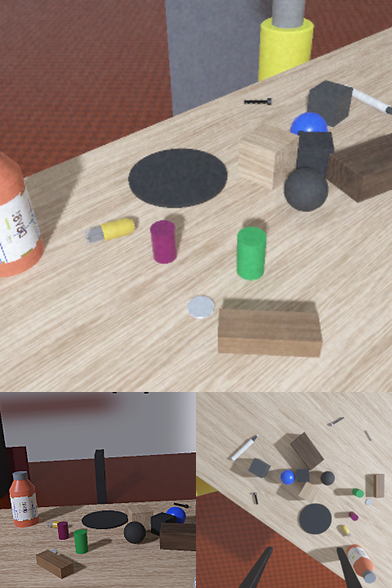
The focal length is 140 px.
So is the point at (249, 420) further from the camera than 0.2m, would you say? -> Yes
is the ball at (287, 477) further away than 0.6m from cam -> No
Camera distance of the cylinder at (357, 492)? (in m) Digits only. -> 0.358
